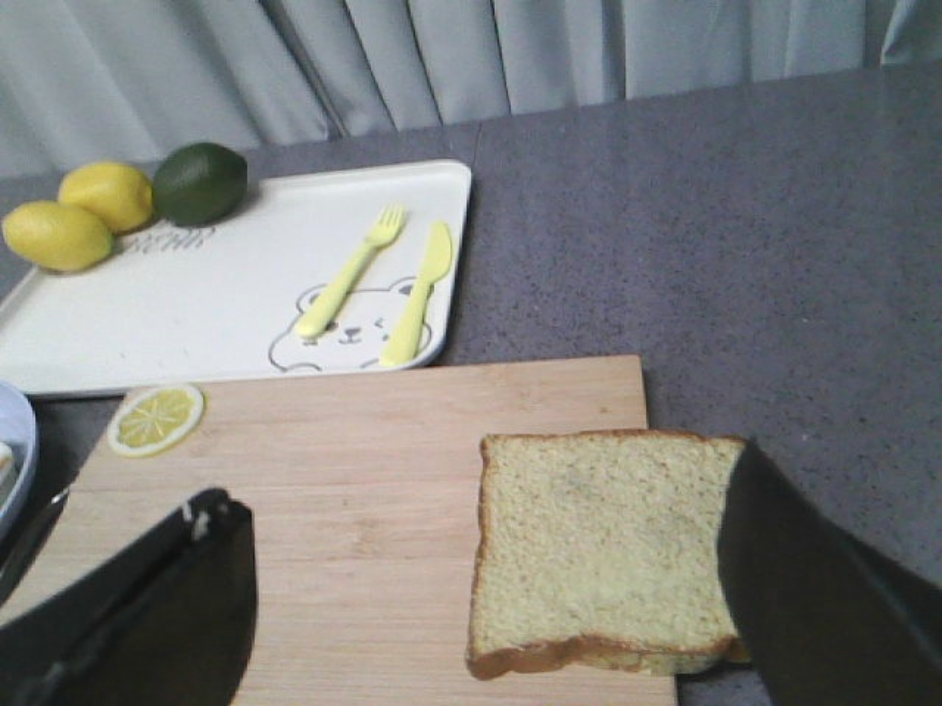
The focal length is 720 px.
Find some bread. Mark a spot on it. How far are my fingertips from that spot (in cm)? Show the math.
Where the fingertips would meet: pixel (484, 534), depth ~ 11.7 cm
Bread: pixel (599, 521), depth ~ 33.1 cm
Ahead = object depth - fingertip depth = 33.1 - 11.7 = 21.4 cm
Right of the fingertips ~ 5.8 cm
Down from the fingertips ~ 5.3 cm
Distance = sqrt(ahead**2 + right**2 + down**2) = sqrt(21.4**2 + 5.8**2 + 5.3**2) = 22.8 cm
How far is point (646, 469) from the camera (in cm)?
34.5
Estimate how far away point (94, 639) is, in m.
0.075
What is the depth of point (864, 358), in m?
0.407
